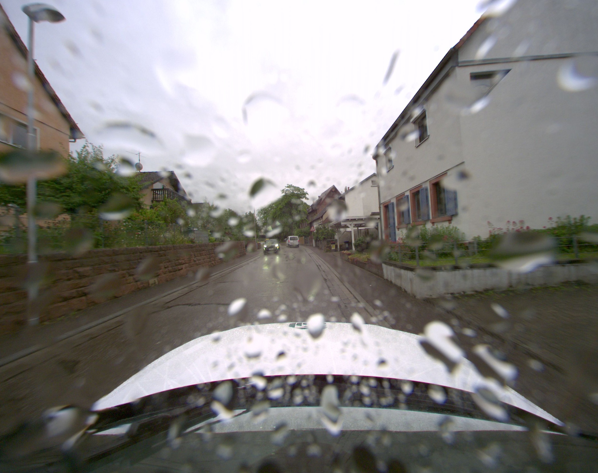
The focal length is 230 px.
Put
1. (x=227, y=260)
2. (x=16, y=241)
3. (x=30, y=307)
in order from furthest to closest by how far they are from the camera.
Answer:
(x=227, y=260) > (x=16, y=241) > (x=30, y=307)

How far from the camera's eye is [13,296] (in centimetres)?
445

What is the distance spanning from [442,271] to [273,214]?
7293cm

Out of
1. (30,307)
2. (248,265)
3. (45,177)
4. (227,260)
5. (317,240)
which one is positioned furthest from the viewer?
(317,240)

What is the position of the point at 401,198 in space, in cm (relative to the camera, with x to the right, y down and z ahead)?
(552, -199, 1203)

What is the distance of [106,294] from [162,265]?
8.59 feet

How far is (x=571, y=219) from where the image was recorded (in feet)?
22.3

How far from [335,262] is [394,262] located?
21.8 ft

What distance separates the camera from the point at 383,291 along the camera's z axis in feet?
19.2

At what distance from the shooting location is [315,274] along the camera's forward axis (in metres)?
9.29

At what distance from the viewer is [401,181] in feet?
37.5

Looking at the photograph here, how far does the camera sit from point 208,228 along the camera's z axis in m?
15.9

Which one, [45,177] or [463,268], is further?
[45,177]

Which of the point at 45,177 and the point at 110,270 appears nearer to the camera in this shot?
the point at 110,270

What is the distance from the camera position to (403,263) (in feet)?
19.5

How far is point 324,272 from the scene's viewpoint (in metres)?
9.94

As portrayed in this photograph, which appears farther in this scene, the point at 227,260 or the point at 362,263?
the point at 227,260

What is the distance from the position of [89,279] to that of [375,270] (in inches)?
335

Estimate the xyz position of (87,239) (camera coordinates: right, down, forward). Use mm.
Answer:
(-6059, 89, 6706)

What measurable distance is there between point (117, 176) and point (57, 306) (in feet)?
16.5

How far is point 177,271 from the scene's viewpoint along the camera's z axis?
33.1 ft

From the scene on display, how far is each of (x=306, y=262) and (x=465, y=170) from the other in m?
8.95

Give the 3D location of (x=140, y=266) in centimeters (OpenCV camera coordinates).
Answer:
(-537, 102, 790)
